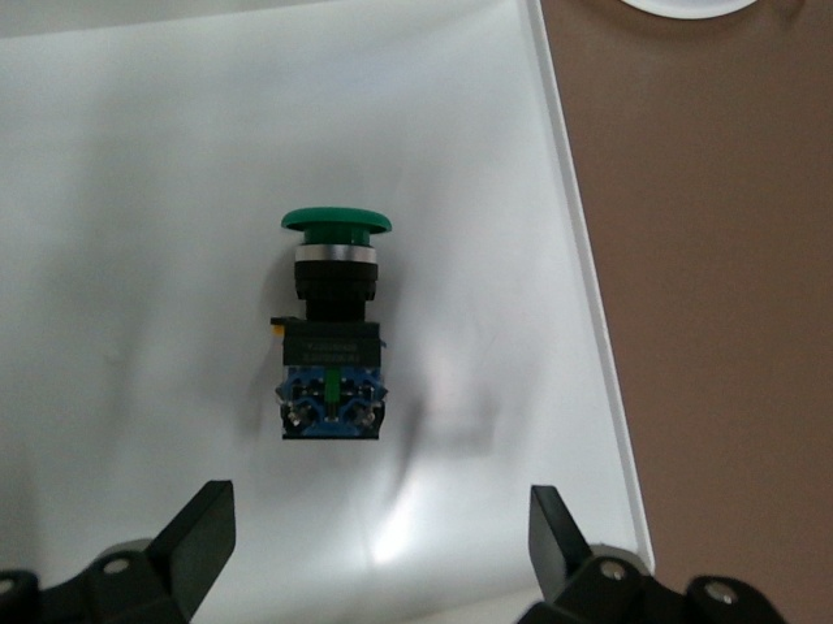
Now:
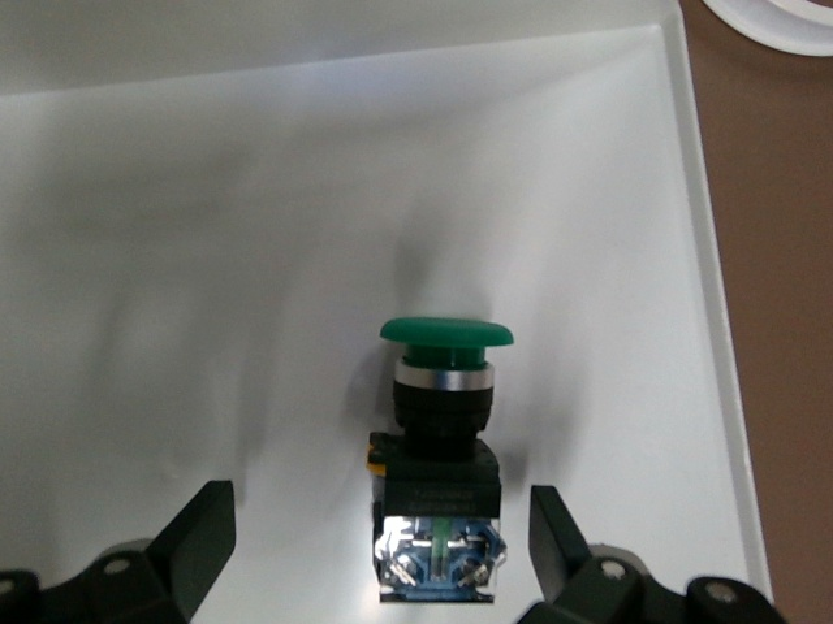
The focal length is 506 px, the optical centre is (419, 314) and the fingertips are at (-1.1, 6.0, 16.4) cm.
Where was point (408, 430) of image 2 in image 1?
[306, 302]
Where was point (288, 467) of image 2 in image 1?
[213, 353]
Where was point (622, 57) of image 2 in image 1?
[486, 4]
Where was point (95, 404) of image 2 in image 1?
[49, 298]
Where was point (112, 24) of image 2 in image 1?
out of view
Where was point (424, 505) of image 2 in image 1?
[316, 356]
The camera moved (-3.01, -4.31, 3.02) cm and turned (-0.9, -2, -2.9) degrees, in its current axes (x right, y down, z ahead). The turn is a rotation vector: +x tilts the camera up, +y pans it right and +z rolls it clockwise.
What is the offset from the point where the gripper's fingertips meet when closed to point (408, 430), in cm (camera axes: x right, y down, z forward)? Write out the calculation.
Same point in image 1: (306, 302)
Lens distortion: small
Without the rotation = (306, 302) rotated by (0.9, 2, 2.9) degrees = (325, 289)
Parallax in y = 289 - 430 = -141 px
Pixels from centre = 289 - 314 = -25 px
Depth = (focal length × move down - pixels from centre × move ahead) / parallax = (506 × (-4.31) - (-25) × 3.02) / (-141) = (-2180.86 - (-75.5)) / (-141) = -2105.36 / (-141) = 14.9 cm
Right of the camera = (x - centre x) × depth / focal length = (408 - 419) × 14.9 / 506 = -0.3 cm
Down from the camera = (y - centre y) × depth / focal length = (430 - 314) × 14.9 / 506 = 3.4 cm
From the fingertips = (right, down, depth) - fingertips = (-0.3, 3.4, 14.9) - (-1.1, 6.0, 16.4) = (0.8, -2.6, -1.5) cm
If I closed now, would that point be between the fingertips? no
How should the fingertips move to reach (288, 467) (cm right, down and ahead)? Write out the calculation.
Same point in image 1: (213, 353)
Lens distortion: small
Without the rotation = (213, 353) rotated by (0.9, 2, 2.9) degrees = (232, 335)
Parallax in y = 335 - 467 = -132 px
Pixels from centre = 335 - 314 = 21 px
Depth = (focal length × move down - pixels from centre × move ahead) / parallax = (506 × (-4.31) - 21 × 3.02) / (-132) = (-2180.86 - 63.42) / (-132) = -2244.28 / (-132) = 17.0 cm
Right of the camera = (x - centre x) × depth / focal length = (288 - 419) × 17.0 / 506 = -4.4 cm
Down from the camera = (y - centre y) × depth / focal length = (467 - 314) × 17.0 / 506 = 5.1 cm
From the fingertips = (right, down, depth) - fingertips = (-4.4, 5.1, 17.0) - (-1.1, 6.0, 16.4) = (-3.3, -0.9, 0.6) cm
If I closed now, would that point be between the fingertips? maybe
